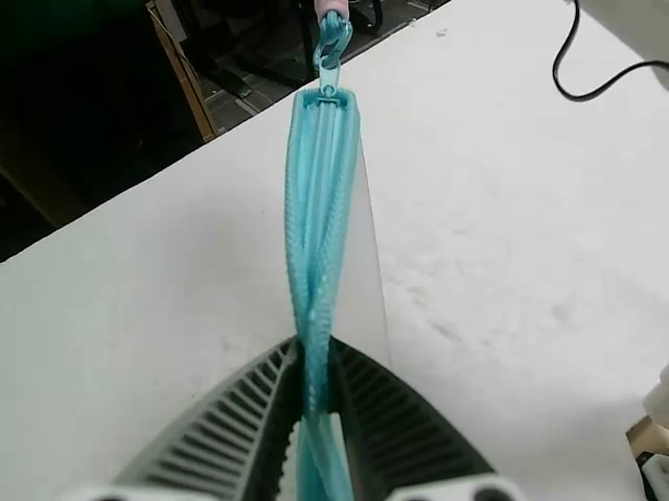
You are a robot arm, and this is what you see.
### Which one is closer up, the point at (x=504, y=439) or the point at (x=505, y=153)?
The point at (x=504, y=439) is nearer the lens.

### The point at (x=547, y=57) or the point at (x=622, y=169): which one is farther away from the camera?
The point at (x=547, y=57), it's more distant.

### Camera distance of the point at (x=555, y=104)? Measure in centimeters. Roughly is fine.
46 cm, roughly.

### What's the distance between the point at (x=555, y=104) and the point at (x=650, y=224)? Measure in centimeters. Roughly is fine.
approx 16 cm

